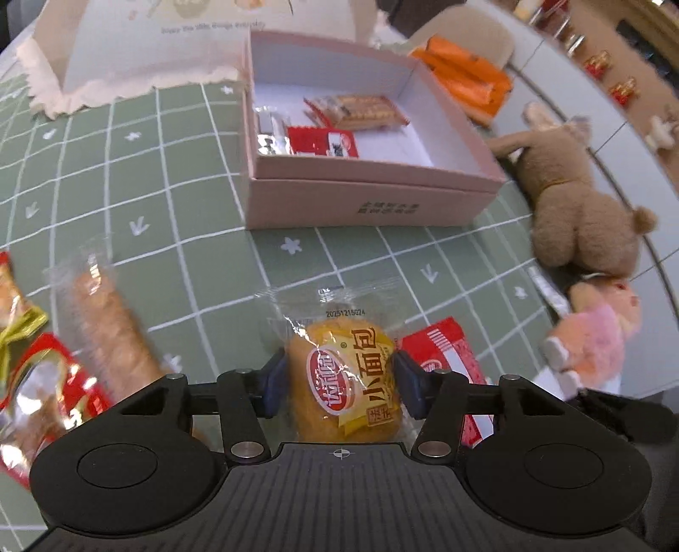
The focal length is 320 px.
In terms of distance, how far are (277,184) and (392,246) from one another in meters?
0.106

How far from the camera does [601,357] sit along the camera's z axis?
0.728ft

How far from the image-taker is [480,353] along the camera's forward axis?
223 mm

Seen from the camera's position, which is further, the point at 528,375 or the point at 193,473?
the point at 528,375

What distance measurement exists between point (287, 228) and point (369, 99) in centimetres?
18.0

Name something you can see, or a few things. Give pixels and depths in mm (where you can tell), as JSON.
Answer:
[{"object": "small yellow bun", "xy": [346, 378], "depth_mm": 130}, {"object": "red sachet", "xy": [323, 142], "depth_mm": 247}, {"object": "pink box", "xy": [365, 200], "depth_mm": 205}, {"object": "orange plastic pack", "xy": [467, 77], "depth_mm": 356}, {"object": "clear-wrapped biscuit pack", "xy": [361, 111]}, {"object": "green grid cloth", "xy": [178, 238], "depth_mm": 188}]

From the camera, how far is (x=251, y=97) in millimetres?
171

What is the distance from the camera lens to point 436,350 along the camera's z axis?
200 millimetres

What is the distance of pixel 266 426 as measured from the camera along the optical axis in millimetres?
155

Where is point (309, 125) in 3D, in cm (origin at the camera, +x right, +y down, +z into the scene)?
(-2.9, -14.8, 27.5)

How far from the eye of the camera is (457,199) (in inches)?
9.16

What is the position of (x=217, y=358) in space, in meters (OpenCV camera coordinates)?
(-0.069, 0.043, 0.165)

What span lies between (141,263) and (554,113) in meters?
1.252

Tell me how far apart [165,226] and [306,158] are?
10.7cm

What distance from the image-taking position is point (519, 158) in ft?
1.131

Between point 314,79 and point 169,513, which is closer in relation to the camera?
point 169,513

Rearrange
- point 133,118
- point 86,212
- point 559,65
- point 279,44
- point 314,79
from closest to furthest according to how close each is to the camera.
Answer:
point 86,212 < point 133,118 < point 279,44 < point 314,79 < point 559,65

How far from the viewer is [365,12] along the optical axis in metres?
0.481
